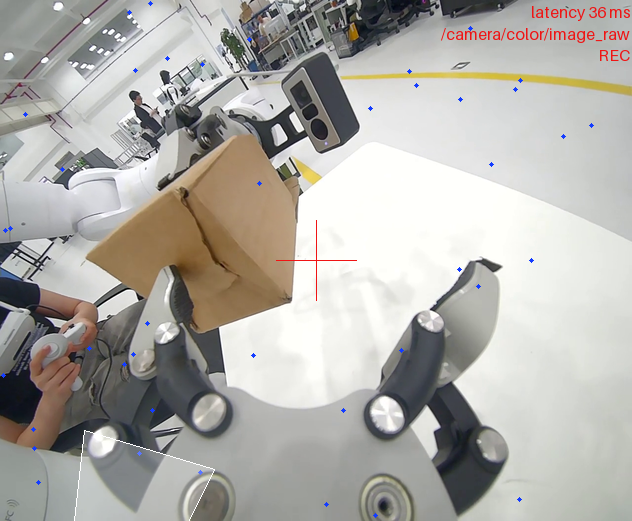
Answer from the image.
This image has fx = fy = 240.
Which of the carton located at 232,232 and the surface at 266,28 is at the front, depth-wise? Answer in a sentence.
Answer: Of the carton located at 232,232 and the surface at 266,28, nearest the camera position is the carton located at 232,232.
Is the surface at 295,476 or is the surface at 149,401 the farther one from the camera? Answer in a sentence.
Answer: When the surface at 295,476 and the surface at 149,401 are compared by camera distance, the farther is the surface at 149,401.
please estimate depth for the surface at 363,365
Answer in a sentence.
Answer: From the lens, the surface at 363,365 is about 33.0 centimeters away.
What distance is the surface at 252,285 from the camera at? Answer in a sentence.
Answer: The distance between the lens and the surface at 252,285 is 13.3 centimeters.
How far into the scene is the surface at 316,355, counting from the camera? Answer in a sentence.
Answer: The depth of the surface at 316,355 is 37.5 centimeters.
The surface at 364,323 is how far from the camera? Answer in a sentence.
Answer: From where the picture was taken, the surface at 364,323 is about 36.4 centimeters away.
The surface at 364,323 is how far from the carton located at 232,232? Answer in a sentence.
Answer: A string stretched from the carton located at 232,232 to the surface at 364,323 would measure 30.4 centimeters.
